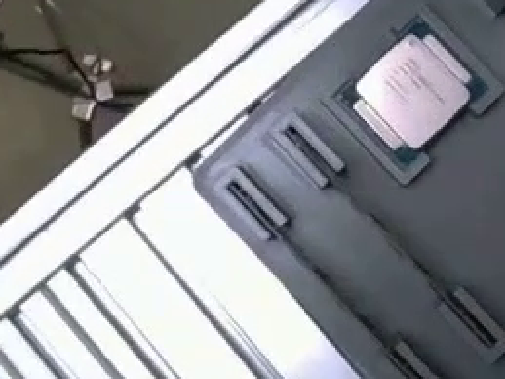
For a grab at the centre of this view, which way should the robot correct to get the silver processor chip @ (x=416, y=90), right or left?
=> Right
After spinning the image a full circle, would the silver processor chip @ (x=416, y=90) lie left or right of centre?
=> Right
